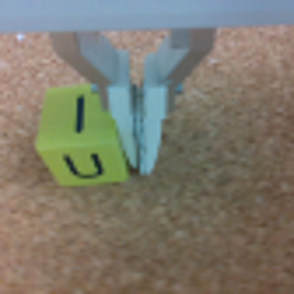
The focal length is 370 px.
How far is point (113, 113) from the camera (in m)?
0.161
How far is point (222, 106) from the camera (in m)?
0.204
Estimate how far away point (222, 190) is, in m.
0.176
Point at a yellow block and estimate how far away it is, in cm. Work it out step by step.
Location: (78, 141)
Edge pixels: (35, 142), (115, 130)
Span in pixels = √((115 − 35)² + (142 − 130)²) = 81 px
Physical span ≈ 3.8 cm
Depth = focal length × physical span / span in pixels = 370 × 3.8 / 81 = 17.4 cm
